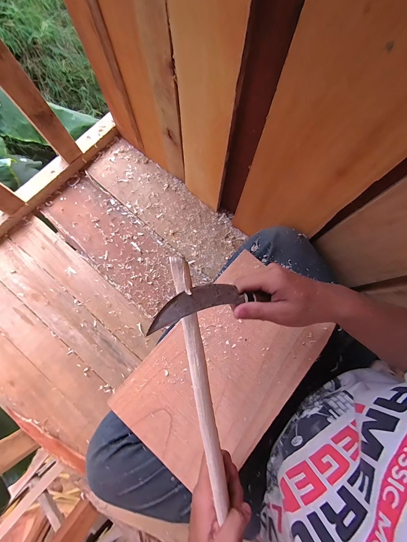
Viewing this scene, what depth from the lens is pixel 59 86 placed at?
1.99m

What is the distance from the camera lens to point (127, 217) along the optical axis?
2.204 ft

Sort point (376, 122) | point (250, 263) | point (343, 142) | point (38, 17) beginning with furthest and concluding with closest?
point (38, 17)
point (250, 263)
point (343, 142)
point (376, 122)

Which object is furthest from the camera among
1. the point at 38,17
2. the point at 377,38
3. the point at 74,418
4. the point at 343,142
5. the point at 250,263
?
the point at 38,17

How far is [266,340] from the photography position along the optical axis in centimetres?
39.5

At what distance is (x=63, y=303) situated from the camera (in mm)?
621

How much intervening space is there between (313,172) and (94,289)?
557mm

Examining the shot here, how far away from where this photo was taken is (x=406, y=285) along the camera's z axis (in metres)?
0.41

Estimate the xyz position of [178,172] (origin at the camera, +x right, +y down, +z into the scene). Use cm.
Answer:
(-6.7, -26.7, 65.7)

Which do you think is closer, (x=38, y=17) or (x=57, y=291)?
(x=57, y=291)

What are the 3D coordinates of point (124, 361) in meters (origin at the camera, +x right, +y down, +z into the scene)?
(-0.195, 0.222, 0.598)

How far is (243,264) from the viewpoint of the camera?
1.391ft

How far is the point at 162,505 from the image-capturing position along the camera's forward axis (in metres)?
0.36

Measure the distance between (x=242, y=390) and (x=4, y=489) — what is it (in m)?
1.01

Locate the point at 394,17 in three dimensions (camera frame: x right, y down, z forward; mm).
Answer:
(145, -193, 184)

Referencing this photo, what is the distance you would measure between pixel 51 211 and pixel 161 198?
30.8 centimetres

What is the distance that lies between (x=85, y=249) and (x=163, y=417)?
0.48 metres

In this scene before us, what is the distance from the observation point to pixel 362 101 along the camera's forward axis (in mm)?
246

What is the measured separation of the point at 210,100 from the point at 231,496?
52.5 cm

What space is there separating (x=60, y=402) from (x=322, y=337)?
60.3cm

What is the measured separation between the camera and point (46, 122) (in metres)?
0.55

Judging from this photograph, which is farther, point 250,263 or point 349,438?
point 250,263

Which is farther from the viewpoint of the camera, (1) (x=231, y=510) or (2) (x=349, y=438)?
(2) (x=349, y=438)
